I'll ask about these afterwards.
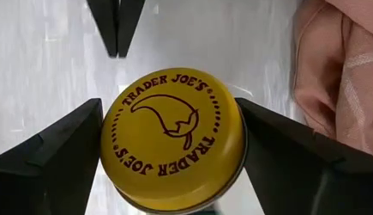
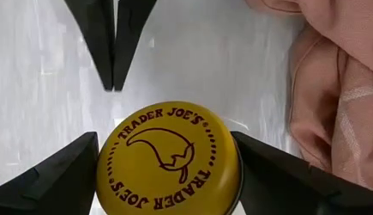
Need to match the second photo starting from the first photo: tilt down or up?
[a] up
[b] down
a
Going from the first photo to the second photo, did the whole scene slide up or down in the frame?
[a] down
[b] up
a
